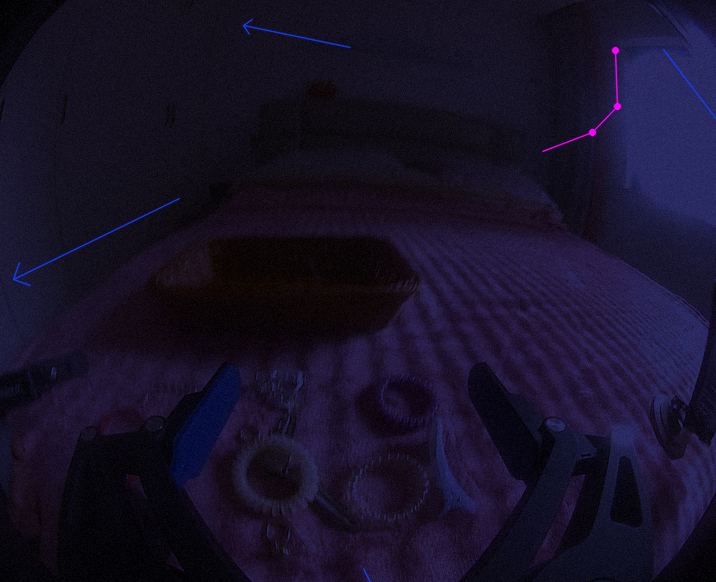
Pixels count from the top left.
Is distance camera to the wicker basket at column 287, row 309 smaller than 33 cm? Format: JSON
{"result": true}
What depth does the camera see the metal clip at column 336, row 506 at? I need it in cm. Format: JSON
{"result_cm": 12.4}
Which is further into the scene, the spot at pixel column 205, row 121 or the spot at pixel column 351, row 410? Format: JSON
{"result": "spot at pixel column 205, row 121"}
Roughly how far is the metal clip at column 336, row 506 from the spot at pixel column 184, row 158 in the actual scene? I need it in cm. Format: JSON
{"result_cm": 202.6}
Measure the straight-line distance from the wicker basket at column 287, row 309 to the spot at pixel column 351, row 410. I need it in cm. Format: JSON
{"result_cm": 10.7}
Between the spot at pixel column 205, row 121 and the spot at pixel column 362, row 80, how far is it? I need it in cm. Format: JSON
{"result_cm": 119.0}
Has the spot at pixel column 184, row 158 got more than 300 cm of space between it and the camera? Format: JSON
{"result": false}
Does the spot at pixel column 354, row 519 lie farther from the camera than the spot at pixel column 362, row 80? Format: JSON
{"result": false}
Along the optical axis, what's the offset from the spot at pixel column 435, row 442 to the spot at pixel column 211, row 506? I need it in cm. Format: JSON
{"result_cm": -5.9}
